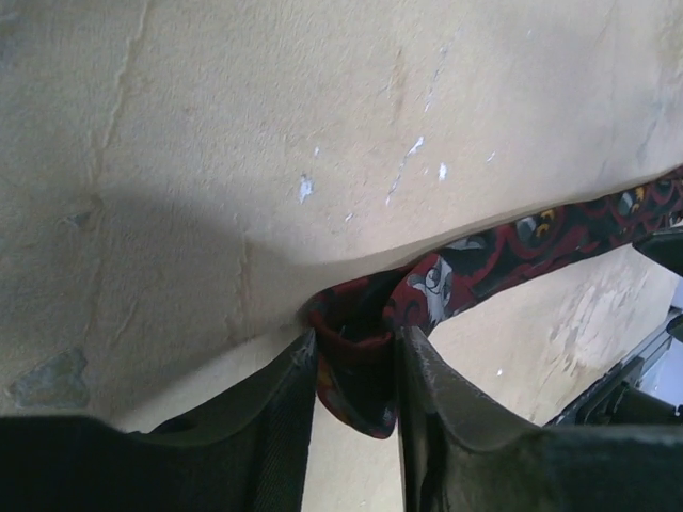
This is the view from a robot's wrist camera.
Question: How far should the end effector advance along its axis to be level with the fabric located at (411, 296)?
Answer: The approach-axis offset between the TCP and the fabric is 3.0 centimeters.

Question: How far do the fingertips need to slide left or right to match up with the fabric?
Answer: To line the gripper up with the fabric, it needs to move 1.7 centimeters right.

